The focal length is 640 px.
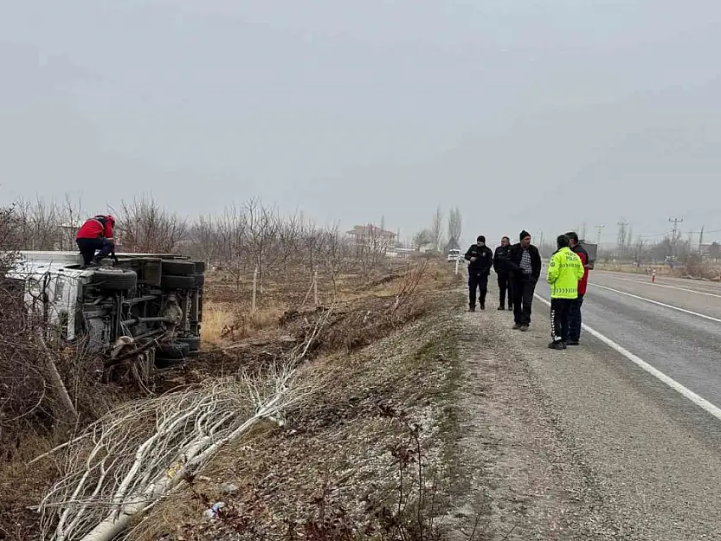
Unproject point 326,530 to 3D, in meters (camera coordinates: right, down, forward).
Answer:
(-0.19, 1.46, 3.56)

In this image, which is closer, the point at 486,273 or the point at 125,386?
the point at 125,386

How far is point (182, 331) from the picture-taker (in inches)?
412

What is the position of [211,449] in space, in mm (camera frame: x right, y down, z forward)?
(-1365, 1643, 5760)

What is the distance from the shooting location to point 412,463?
176 inches

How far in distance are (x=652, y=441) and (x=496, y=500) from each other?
5.56 feet

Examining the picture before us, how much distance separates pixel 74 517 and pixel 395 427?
2.71 meters

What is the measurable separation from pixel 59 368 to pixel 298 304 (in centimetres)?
1461

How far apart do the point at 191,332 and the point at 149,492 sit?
5843 millimetres

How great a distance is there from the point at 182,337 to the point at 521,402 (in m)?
6.36

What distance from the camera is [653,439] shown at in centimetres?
486

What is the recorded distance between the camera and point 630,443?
4.75 m

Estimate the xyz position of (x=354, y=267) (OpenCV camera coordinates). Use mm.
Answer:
(-497, -262, 49606)

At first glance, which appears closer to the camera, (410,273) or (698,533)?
(698,533)

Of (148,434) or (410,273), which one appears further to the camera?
(410,273)

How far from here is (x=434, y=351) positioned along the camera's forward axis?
8.44 metres

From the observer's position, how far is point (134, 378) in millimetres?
8521

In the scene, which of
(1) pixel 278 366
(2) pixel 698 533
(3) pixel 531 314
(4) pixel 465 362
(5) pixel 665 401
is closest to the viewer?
(2) pixel 698 533

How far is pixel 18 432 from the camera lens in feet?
21.1

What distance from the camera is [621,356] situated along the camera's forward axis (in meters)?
8.26

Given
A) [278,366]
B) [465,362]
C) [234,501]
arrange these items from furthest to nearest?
[278,366] > [465,362] > [234,501]

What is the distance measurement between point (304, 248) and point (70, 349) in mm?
30564

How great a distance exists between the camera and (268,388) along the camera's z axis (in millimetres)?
7822
